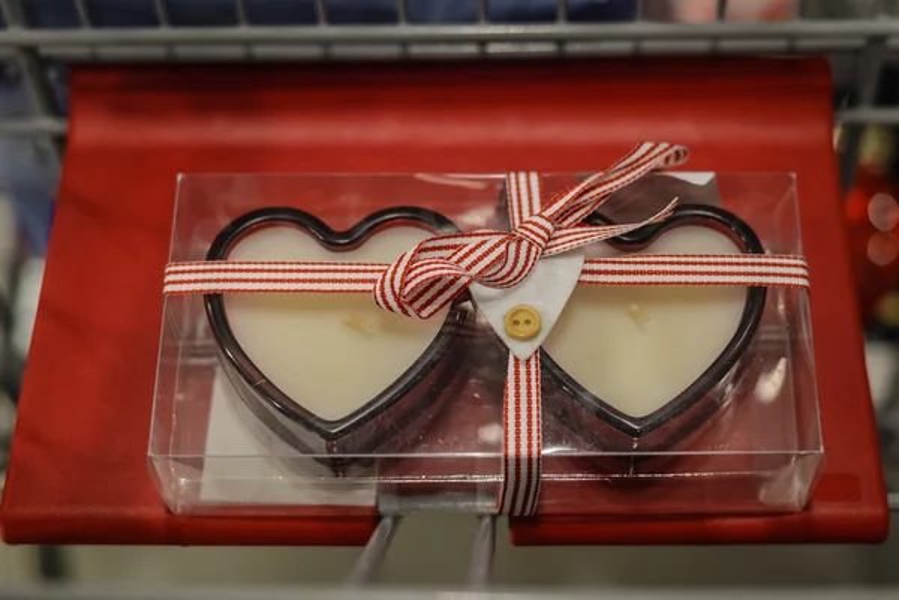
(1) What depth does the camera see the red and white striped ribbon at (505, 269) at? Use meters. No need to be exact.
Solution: 0.42 meters
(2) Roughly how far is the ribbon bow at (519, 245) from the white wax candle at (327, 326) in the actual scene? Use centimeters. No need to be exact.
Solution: 6 centimeters
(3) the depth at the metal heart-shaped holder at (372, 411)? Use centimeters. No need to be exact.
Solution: 42 centimeters
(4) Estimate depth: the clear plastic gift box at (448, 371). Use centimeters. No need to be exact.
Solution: 43 centimeters
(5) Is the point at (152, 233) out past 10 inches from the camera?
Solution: yes
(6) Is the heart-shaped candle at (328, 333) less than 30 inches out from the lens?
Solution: yes
